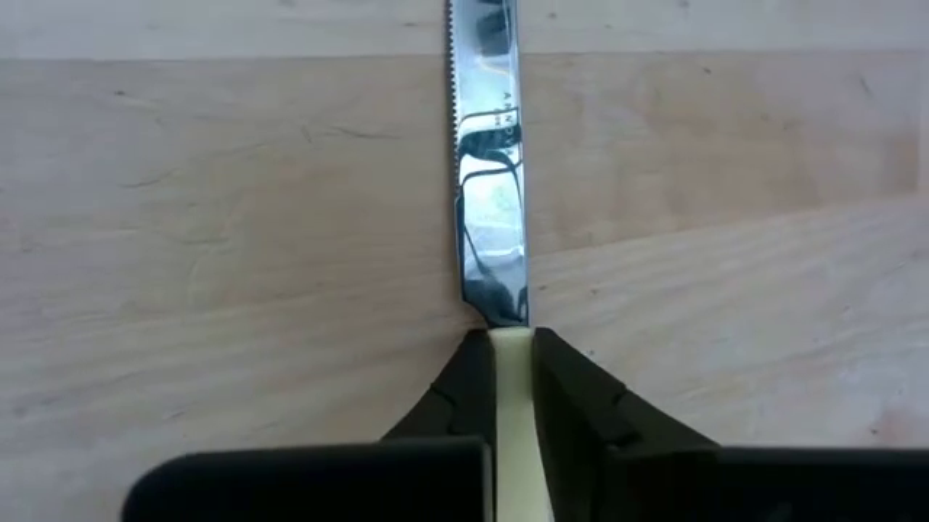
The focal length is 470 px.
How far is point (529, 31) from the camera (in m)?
0.087
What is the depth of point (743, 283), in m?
0.107
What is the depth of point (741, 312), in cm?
10.7
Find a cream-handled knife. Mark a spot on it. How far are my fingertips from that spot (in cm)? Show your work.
Where the fingertips would meet: pixel (511, 347), depth ≈ 11.0 cm
Cream-handled knife: pixel (488, 189), depth ≈ 8.8 cm
Forward = object depth - fingertip depth = 8.8 - 11.0 = -2.2 cm
Right of the fingertips ≈ -0.6 cm
Down from the fingertips ≈ -3.3 cm
Distance = √(forward² + right² + down²) = √((-2.2)² + (-0.6)² + (-3.3)²) = 4.0 cm
